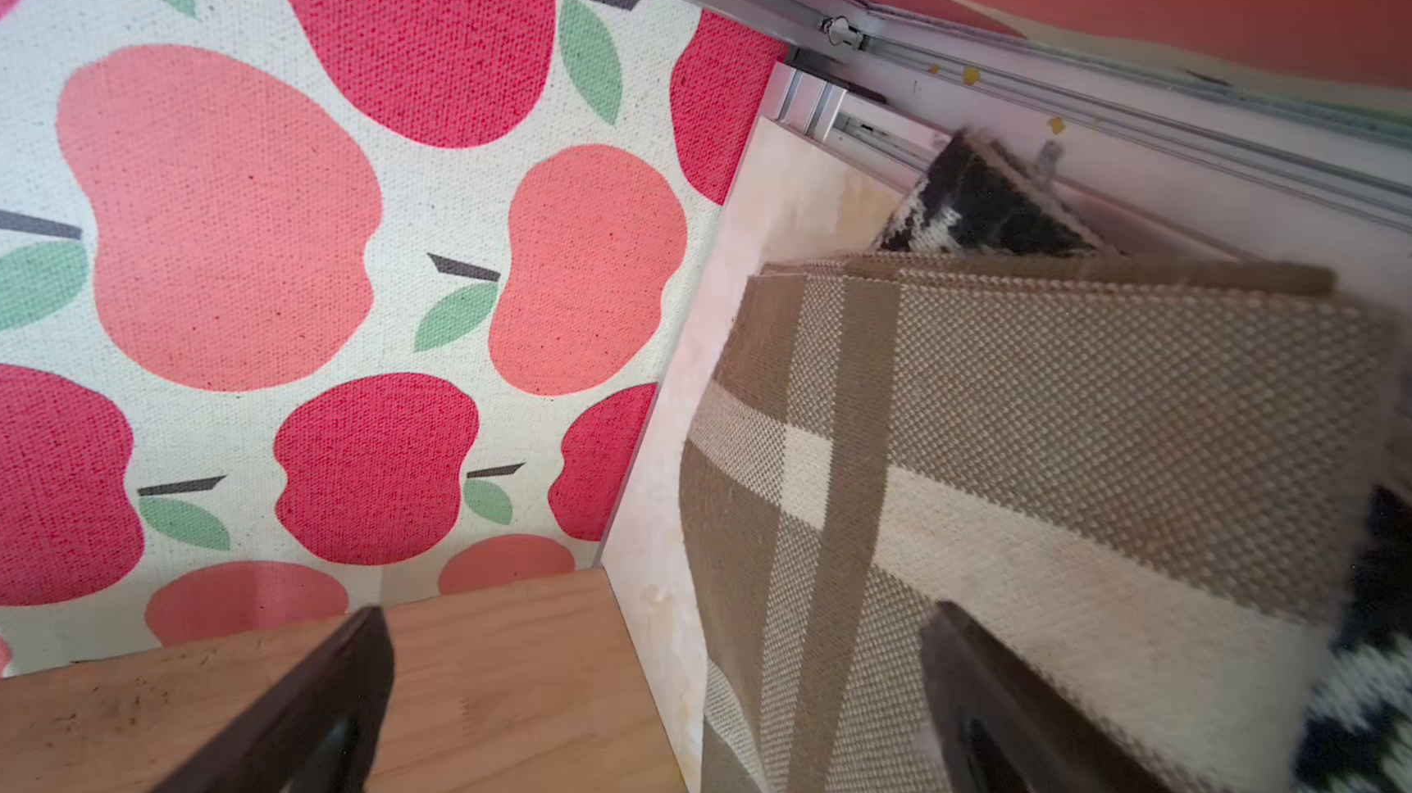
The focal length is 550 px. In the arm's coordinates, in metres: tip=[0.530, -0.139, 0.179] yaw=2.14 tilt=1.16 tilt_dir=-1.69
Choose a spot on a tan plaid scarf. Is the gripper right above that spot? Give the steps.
Tan plaid scarf: pixel (1081, 446)
Going straight down, the gripper lands at: (988, 571)
Offset right in the picture ≈ 0.024 m
Offset up in the picture ≈ 0.031 m
Picture right, in the arm's axes = (cos(yaw), sin(yaw)) = (cos(2.14), sin(2.14)) = (-0.539, 0.842)
Picture up, in the arm's axes = (-sin(yaw), cos(yaw)) = (-0.842, -0.539)
Move = offset right × picture right + offset up × picture up = 0.024 × (-0.539, 0.842) + 0.031 × (-0.842, -0.539) = (-0.039, 0.003) m
Target = tip + move = (0.530, -0.139) + (-0.039, 0.003) = (0.491, -0.136) m
Distance to move = √((-0.039)² + 0.003²) = 0.039 m
Lined up (within 0.02 m)? 0.039 ≥ 0.02, so no
